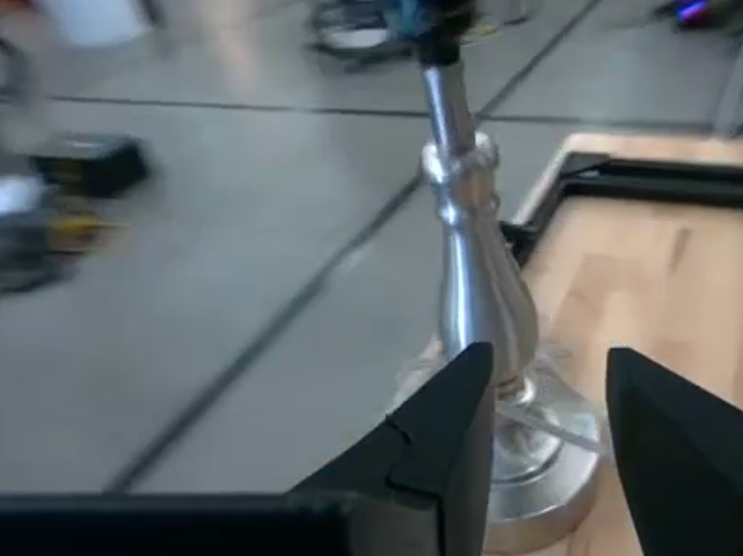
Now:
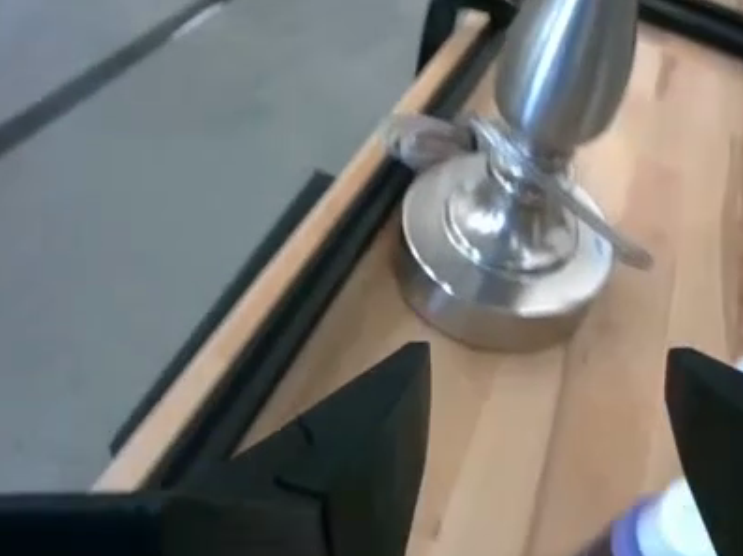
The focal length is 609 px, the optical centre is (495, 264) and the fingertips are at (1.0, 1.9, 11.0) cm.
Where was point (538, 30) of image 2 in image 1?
[452, 302]
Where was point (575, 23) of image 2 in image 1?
[473, 292]
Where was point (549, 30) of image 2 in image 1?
[457, 301]
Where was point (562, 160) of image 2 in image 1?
[514, 384]
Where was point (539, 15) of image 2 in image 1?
[449, 289]
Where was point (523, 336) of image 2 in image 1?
[524, 537]
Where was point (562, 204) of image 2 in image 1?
[529, 418]
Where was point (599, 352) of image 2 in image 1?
[601, 543]
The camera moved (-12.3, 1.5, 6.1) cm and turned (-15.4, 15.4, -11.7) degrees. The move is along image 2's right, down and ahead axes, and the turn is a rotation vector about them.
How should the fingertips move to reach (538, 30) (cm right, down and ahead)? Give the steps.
Match in image 1: (452, 302)
Lens distortion: small
Without the rotation = (452, 302) rotated by (15.4, -15.4, 11.7) degrees = (287, 106)
Disparity in x = 287 - 538 = -251 px
Pixels from centre = 287 - 495 = -208 px
Depth = (focal length * move right - pixels from centre * move ahead) / disparity = (609 * (-12.3) - (-208) * 6.1) / (-251) = (-7490.7 - (-1268.8)) / (-251) = -6221.9 / (-251) = 24.8 cm
Right of the camera = (x - centre x) * depth / focal length = (538 - 495) * 24.8 / 609 = 1.8 cm
Down from the camera = (y - centre y) * depth / focal length = (30 - 264) * 24.8 / 609 = -9.5 cm
Offset = (right, down, depth) - fingertips = (1.8, -9.5, 24.8) - (1.0, 1.9, 11.0) = (0.8, -11.4, 13.8) cm
Between the fingers? no
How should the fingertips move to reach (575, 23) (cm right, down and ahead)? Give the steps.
Match in image 1: (473, 292)
Lens distortion: small
Without the rotation = (473, 292) rotated by (15.4, -15.4, 11.7) degrees = (313, 100)
Disparity in x = 313 - 575 = -262 px
Pixels from centre = 313 - 495 = -182 px
Depth = (focal length * move right - pixels from centre * move ahead) / disparity = (609 * (-12.3) - (-182) * 6.1) / (-262) = (-7490.7 - (-1110.2)) / (-262) = -6380.5 / (-262) = 24.4 cm
Right of the camera = (x - centre x) * depth / focal length = (575 - 495) * 24.4 / 609 = 3.2 cm
Down from the camera = (y - centre y) * depth / focal length = (23 - 264) * 24.4 / 609 = -9.7 cm
Offset = (right, down, depth) - fingertips = (3.2, -9.7, 24.4) - (1.0, 1.9, 11.0) = (2.2, -11.6, 13.4) cm
Between the fingers? no
